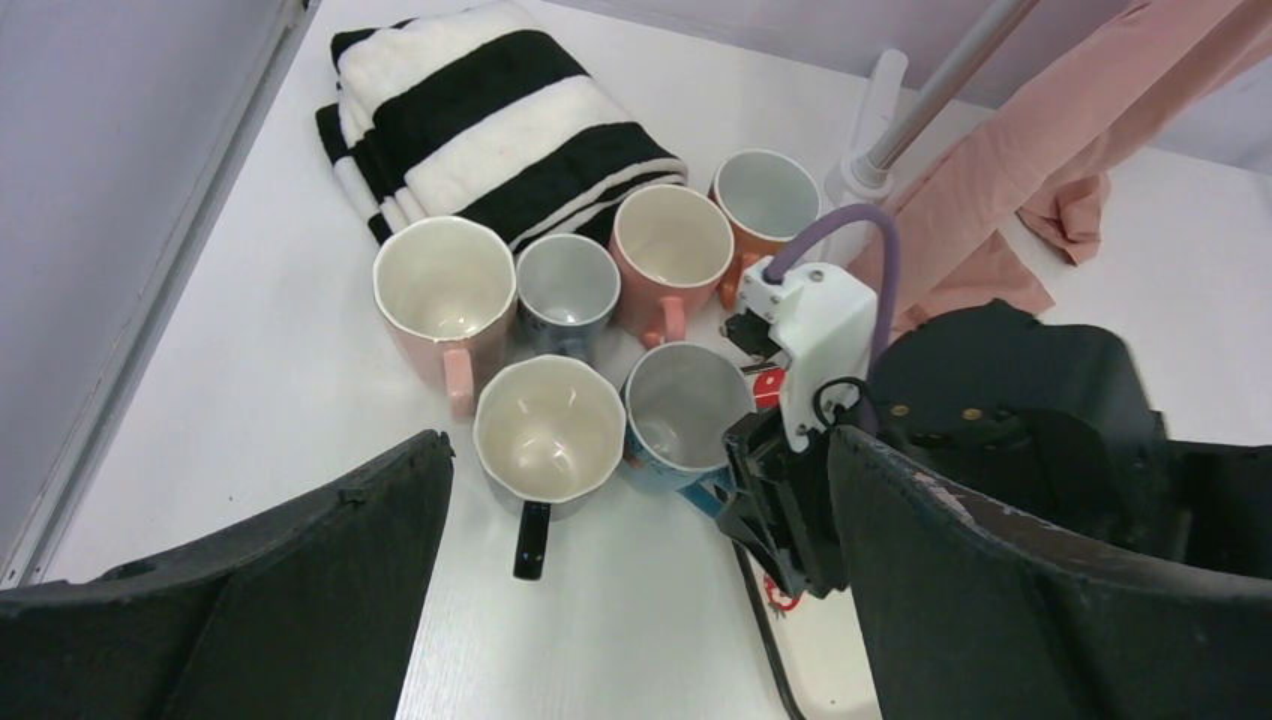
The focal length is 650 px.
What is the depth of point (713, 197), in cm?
45.6
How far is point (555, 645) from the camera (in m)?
0.408
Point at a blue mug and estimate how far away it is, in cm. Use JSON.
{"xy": [686, 393], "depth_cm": 43.8}
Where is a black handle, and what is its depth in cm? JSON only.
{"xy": [536, 510], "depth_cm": 34.1}
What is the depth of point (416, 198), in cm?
48.2
